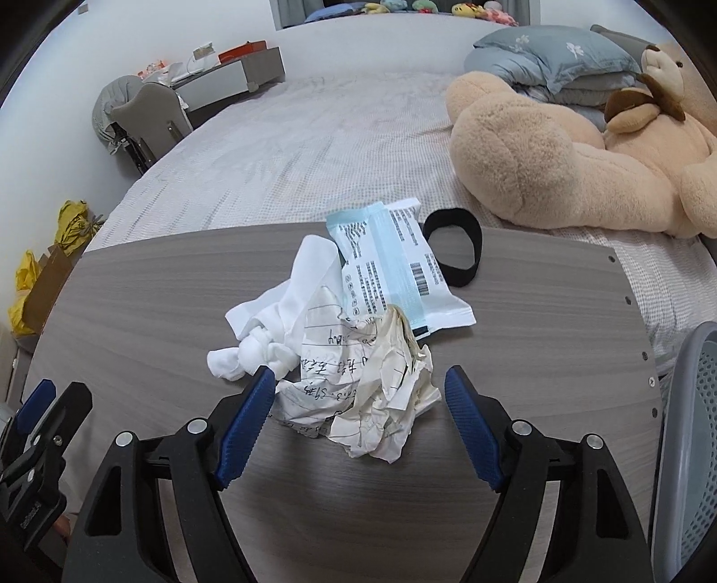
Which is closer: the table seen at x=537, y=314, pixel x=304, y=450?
Pixel x=304, y=450.

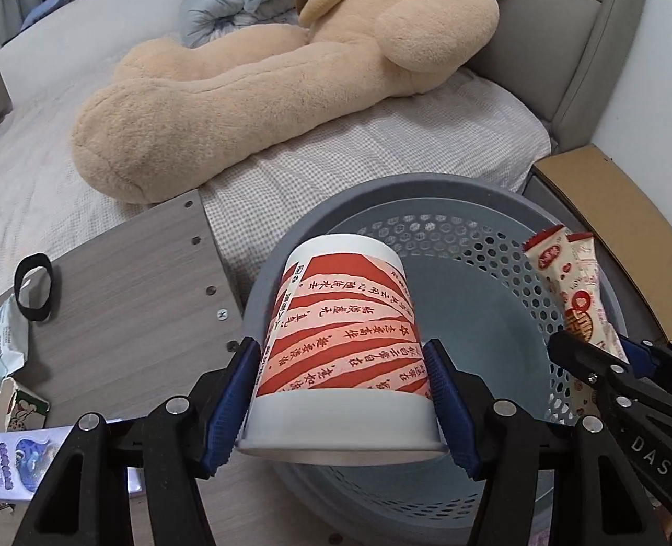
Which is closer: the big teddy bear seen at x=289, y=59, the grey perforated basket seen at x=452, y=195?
The grey perforated basket.

